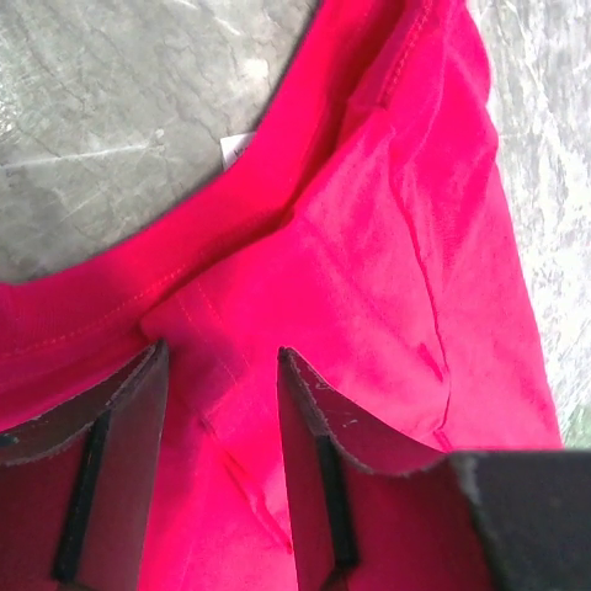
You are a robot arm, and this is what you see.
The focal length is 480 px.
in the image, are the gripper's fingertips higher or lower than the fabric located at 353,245 The gripper's fingertips are lower in the image.
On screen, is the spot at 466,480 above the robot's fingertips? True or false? False.
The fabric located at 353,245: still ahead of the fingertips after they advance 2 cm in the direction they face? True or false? True
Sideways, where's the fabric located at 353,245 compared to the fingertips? Approximately 4.8 cm to the right.
